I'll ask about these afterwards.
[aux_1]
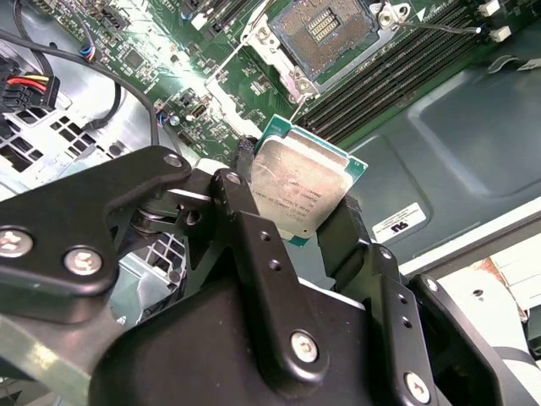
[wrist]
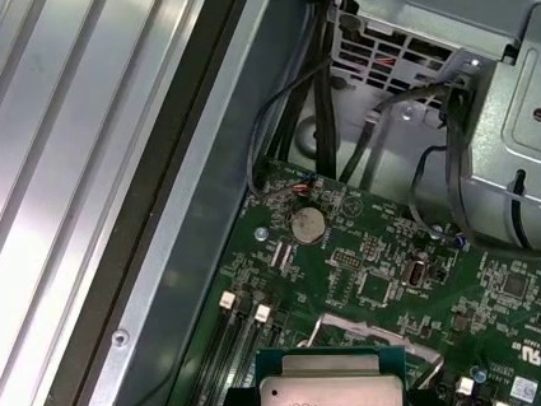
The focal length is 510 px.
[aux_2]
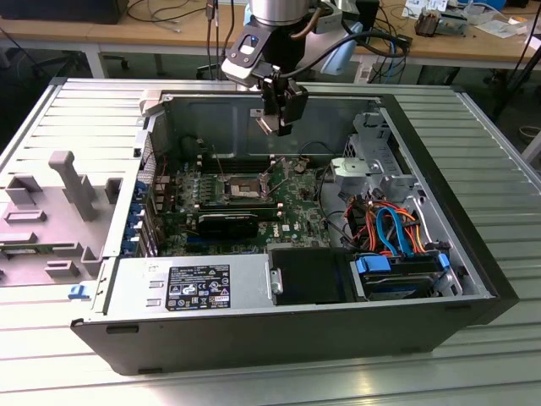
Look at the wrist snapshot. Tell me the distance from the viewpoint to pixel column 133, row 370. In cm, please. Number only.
19.3
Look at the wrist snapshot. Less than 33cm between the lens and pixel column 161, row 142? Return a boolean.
True
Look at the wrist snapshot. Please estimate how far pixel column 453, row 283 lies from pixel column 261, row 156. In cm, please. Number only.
13.2
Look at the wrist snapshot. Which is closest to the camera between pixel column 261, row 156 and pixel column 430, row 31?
pixel column 430, row 31
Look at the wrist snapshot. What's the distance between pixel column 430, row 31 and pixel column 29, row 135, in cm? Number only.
24.9
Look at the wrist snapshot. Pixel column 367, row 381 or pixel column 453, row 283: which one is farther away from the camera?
pixel column 453, row 283
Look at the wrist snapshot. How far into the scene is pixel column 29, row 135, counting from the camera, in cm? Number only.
32.3
